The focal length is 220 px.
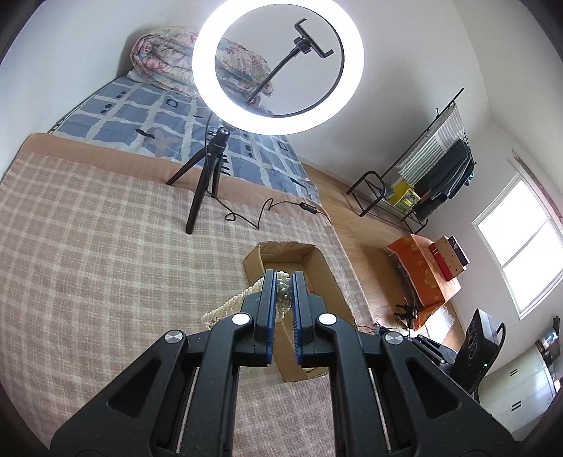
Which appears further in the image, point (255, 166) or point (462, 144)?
point (462, 144)

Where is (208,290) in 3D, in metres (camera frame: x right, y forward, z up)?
(-0.125, 0.339, -0.115)

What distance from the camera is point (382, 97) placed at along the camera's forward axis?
62.28 inches

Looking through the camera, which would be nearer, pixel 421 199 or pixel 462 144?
pixel 462 144

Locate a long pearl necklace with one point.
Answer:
(225,308)

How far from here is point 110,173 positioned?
34.2 centimetres

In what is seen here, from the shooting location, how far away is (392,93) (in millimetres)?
1558

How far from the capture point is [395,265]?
172.3cm

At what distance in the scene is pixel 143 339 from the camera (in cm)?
22.0

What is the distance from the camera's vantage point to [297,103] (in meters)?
1.524

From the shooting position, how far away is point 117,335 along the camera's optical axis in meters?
0.199

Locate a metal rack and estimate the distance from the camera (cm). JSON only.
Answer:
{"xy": [404, 154], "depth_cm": 173.4}

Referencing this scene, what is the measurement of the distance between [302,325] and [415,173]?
2.337 meters

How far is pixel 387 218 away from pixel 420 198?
0.503 m

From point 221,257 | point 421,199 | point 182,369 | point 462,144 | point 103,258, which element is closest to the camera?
point 182,369

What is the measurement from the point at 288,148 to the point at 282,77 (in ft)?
2.306

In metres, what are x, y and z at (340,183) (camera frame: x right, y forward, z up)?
(0.621, 2.258, 0.416)

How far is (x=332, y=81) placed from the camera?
1.413m

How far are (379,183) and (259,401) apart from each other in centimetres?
222.3
